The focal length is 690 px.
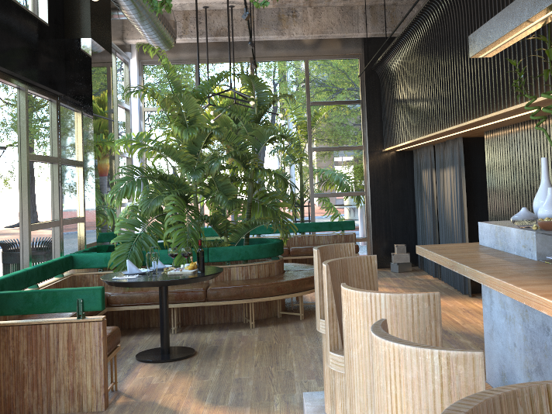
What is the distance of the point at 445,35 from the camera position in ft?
24.4

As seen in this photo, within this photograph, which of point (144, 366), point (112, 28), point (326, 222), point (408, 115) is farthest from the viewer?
point (326, 222)

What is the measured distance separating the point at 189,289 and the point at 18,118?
2414mm

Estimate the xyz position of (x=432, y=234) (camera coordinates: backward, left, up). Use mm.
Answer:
(-10426, -2383, -417)

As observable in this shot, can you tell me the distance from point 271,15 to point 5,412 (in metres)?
7.92

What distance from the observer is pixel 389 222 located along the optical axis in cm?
1195

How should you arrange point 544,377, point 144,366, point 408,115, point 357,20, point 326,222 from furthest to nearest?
point 326,222 → point 357,20 → point 408,115 → point 144,366 → point 544,377

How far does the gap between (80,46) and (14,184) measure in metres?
2.00

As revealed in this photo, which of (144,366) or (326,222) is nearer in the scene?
(144,366)

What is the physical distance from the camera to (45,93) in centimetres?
742

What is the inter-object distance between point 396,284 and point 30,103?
5567 mm

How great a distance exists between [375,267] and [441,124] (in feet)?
15.0

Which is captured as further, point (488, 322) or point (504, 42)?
point (488, 322)

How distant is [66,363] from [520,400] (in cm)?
422

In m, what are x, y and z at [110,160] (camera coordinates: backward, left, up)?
(-8.66, 2.05, 0.58)

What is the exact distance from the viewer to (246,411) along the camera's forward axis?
4754mm

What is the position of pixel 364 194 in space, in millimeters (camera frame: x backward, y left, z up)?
(-12100, -1570, 216)

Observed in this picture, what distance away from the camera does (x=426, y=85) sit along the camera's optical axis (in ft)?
27.7

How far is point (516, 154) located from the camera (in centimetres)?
681

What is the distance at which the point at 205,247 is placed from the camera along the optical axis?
26.8 ft

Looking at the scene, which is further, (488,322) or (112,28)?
(112,28)

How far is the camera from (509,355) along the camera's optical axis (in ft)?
13.4

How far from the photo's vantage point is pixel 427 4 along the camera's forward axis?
24.7 ft
